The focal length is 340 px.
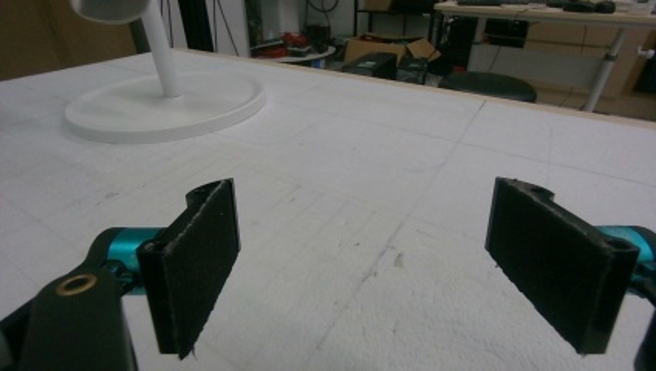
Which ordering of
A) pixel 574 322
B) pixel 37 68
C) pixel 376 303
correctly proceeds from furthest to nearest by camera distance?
pixel 37 68 > pixel 376 303 > pixel 574 322

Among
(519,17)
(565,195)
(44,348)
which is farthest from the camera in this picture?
(519,17)

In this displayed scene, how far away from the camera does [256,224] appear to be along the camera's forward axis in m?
0.207

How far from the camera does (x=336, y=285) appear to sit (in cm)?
16.7

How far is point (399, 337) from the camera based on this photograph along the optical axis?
14.3cm

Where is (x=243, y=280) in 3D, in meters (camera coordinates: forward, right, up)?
(0.170, -0.042, -0.048)

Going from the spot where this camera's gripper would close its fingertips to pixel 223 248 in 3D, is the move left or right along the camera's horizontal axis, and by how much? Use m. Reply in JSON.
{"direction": "left", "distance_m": 0.036}

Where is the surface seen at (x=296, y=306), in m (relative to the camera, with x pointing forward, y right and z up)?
(0.157, -0.015, -0.057)

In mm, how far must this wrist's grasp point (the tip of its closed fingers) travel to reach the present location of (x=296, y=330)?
70

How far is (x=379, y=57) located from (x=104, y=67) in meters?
1.590

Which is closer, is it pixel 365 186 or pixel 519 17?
pixel 365 186

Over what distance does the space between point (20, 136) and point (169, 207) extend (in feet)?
0.717

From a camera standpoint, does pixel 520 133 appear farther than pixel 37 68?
No

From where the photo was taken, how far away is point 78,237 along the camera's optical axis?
0.648 feet

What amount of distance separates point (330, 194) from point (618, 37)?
6.140ft

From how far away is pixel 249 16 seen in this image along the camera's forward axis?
2918mm

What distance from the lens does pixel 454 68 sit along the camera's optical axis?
2.748m

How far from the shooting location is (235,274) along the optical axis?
17.3cm

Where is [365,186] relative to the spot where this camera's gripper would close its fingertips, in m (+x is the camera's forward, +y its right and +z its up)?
(0.129, 0.019, 0.006)

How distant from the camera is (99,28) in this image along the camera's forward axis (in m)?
1.662

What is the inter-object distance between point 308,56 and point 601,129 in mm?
2953

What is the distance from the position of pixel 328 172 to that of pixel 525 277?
0.183m

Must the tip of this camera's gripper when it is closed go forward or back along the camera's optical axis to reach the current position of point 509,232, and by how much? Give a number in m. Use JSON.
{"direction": "back", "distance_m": 0.023}

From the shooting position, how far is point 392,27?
130.23 inches

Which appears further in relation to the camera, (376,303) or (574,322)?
(376,303)

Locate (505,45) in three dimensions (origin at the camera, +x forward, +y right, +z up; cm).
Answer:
(188.6, 100.2, 78.8)

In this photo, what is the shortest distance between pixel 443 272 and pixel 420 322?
0.035 m
